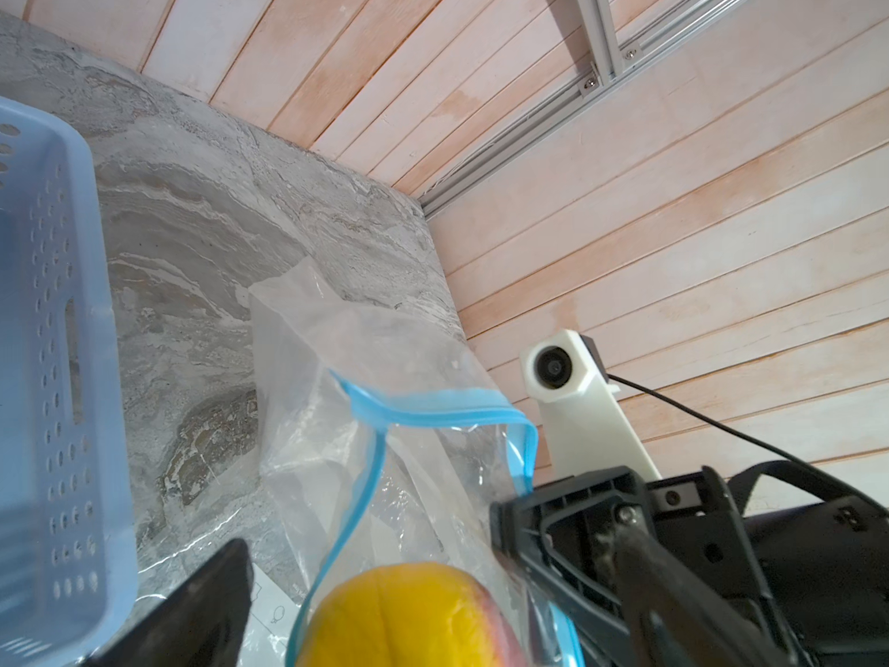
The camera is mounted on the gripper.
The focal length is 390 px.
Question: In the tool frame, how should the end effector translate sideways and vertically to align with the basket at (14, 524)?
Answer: 223 mm left, 90 mm down

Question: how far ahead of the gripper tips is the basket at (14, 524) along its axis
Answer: 76 mm

